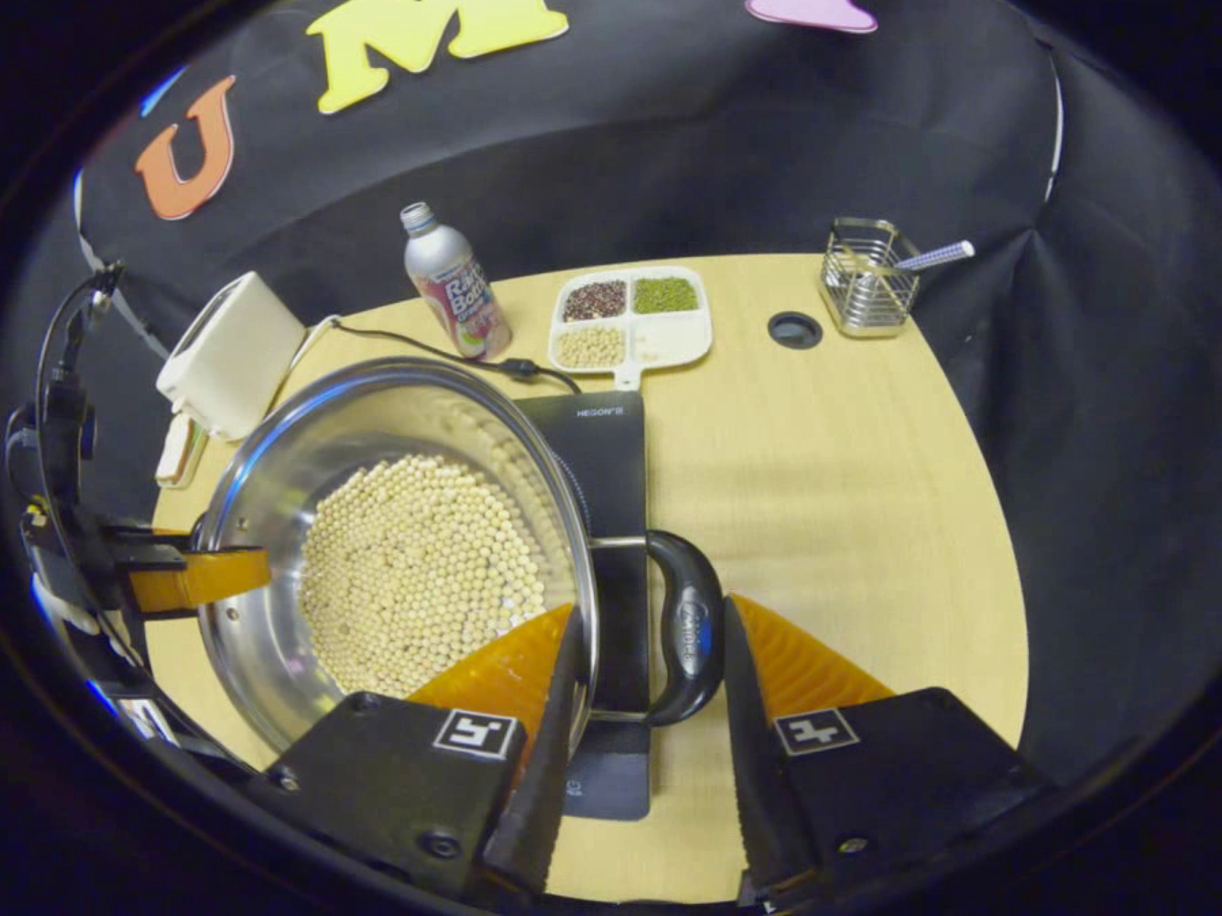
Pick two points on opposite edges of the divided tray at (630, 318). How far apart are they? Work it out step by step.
True span ≈ 16.1 cm
Edge pixels: (549, 335), (711, 320)
Span in pixels = √((711 − 549)² + (335 − 320)²) = 163 px
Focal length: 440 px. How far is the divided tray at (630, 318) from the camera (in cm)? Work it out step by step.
Distance from the camera = focal length × true span / span in pixels = 440 × 16.1 / 163 = 43.5 cm
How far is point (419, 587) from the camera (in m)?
0.205
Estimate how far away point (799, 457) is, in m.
0.320
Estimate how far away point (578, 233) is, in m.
0.546
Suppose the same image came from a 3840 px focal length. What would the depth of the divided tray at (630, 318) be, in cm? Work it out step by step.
Distance from the camera = focal length × true span / span in pixels = 3840 × 16.1 / 163 = 379.3 cm
